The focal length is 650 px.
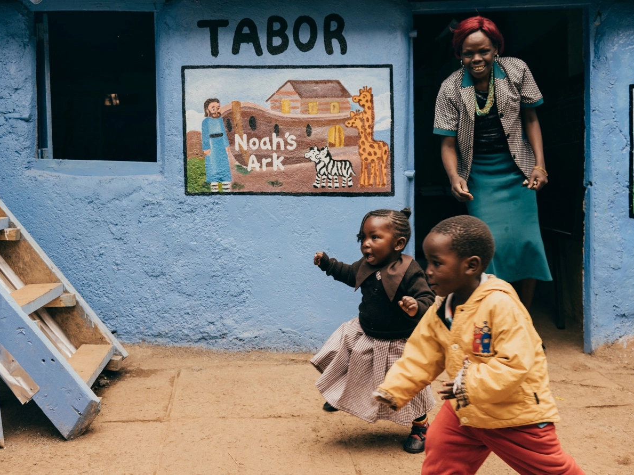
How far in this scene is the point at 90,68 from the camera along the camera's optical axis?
773 centimetres

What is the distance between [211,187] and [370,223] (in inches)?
71.1

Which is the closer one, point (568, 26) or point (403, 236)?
point (403, 236)

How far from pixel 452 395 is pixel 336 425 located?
4.66 feet

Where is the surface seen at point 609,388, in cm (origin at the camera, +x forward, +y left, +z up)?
(404, -181, -94)

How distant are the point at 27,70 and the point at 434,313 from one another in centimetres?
356

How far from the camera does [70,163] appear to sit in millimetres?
4530

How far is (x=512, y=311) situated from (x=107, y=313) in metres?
3.27

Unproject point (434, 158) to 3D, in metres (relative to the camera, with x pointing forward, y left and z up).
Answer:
(8.28, -1.50, 1.01)

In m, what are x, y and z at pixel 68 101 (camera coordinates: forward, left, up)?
(7.68, 2.98, 1.63)

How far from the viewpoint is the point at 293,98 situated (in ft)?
14.8

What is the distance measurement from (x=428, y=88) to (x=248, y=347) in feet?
17.2

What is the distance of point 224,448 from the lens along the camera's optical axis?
3.12 metres

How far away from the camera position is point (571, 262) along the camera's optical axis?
220 inches

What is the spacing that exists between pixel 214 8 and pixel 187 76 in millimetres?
507

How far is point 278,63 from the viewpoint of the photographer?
14.8 feet

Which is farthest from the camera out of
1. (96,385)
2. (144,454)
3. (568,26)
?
(568,26)

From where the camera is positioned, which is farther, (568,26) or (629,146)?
(568,26)

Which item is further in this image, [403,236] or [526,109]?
[526,109]

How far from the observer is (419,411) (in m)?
3.09

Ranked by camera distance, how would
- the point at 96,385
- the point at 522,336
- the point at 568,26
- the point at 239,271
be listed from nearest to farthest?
the point at 522,336, the point at 96,385, the point at 239,271, the point at 568,26

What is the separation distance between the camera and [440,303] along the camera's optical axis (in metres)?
2.41

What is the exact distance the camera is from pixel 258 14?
4.48m
